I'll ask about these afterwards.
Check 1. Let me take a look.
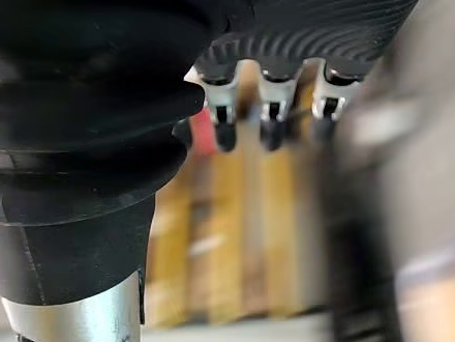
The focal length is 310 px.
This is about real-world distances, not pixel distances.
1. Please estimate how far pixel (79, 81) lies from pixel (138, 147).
~2.3 centimeters
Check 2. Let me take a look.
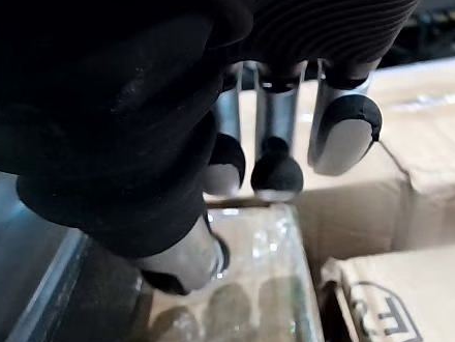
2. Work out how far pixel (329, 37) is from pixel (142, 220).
~6.2 centimeters
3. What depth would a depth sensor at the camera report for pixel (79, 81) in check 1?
~4.8 centimeters
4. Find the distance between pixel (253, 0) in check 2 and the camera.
~6.0 centimeters
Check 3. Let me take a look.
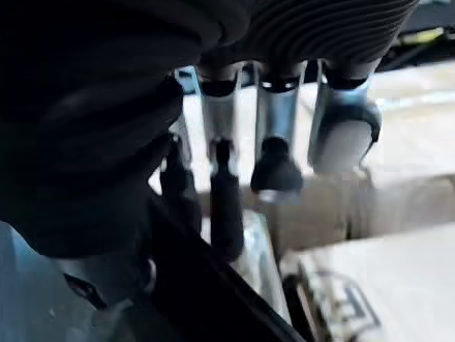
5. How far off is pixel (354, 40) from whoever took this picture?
~7.4 centimeters
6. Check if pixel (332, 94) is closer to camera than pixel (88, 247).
No
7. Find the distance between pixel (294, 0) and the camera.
~6.6 centimeters
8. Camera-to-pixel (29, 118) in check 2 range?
~4.9 centimeters
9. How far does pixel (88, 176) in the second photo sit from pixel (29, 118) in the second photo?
~1.3 centimeters
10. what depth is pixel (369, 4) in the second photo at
~6.8 centimeters
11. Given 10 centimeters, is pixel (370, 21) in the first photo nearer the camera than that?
Yes
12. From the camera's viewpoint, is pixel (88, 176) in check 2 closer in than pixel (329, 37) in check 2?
Yes
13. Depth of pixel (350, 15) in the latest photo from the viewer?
~6.7 centimeters
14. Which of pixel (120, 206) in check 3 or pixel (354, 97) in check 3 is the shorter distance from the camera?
Pixel (120, 206) in check 3
